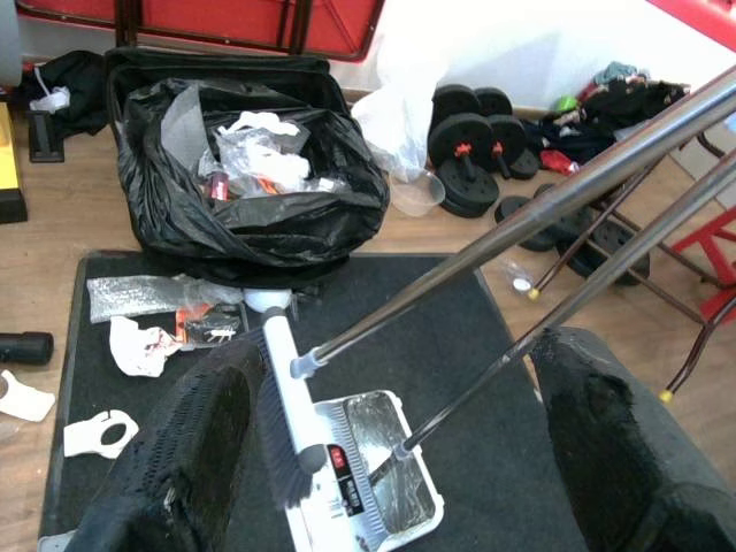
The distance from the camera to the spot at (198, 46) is 107 cm.
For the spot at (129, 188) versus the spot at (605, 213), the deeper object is the spot at (605, 213).
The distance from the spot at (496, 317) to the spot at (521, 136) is 60 cm.
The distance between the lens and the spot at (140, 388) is 74 cm.
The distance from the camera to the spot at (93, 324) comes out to 78 cm.
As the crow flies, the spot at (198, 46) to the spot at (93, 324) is 68 cm.
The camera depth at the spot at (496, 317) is 109 cm.
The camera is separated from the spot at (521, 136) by 136 cm.
